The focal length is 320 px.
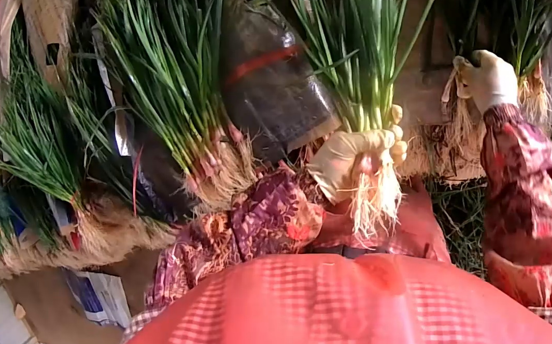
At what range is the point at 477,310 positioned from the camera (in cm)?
19.1

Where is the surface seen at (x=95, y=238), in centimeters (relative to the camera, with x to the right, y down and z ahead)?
(-54.7, 19.2, 82.0)

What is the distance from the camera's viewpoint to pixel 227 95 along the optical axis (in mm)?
551

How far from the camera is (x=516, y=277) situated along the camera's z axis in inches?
9.04

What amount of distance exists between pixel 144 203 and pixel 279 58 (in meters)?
0.440

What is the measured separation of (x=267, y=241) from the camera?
35.8 cm

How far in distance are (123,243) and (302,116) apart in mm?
805

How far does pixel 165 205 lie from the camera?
627 millimetres

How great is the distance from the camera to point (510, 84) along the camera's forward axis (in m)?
0.341

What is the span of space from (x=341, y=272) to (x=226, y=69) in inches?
16.36

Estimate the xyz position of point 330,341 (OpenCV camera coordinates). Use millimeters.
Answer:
(29, 110, 184)

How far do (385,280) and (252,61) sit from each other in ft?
1.350

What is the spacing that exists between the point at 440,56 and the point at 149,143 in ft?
1.858

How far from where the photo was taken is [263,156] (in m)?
0.578

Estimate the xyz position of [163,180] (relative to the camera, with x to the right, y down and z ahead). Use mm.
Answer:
(-230, 19, 616)

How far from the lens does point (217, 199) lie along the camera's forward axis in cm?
58.6

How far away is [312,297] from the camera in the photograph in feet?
0.738

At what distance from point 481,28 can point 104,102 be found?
74.4 cm
